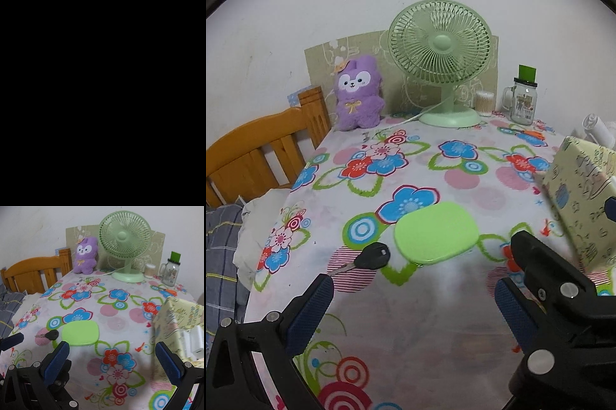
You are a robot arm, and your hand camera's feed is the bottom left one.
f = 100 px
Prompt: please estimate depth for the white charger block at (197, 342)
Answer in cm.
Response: Looks like 11.9 centimeters.

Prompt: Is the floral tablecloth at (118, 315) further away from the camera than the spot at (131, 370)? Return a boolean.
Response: True

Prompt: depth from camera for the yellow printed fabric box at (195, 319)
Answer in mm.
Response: 178 millimeters from the camera.

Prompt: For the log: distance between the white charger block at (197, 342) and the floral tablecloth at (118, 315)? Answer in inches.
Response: That's roughly 8.4 inches.

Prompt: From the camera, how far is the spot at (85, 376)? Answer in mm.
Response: Estimated at 159 millimeters.

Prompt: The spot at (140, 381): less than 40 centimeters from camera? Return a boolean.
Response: True

